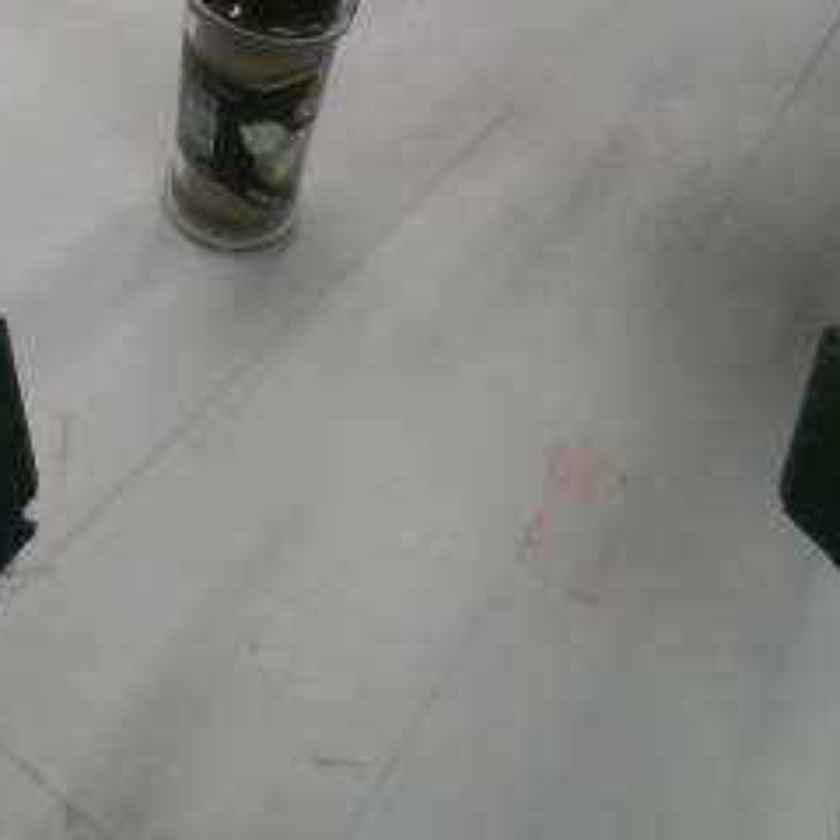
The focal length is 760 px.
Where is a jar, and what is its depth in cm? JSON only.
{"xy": [260, 43], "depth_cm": 16.9}
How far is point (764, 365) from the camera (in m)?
0.267
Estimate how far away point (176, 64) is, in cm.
26.4
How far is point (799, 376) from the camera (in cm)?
26.9
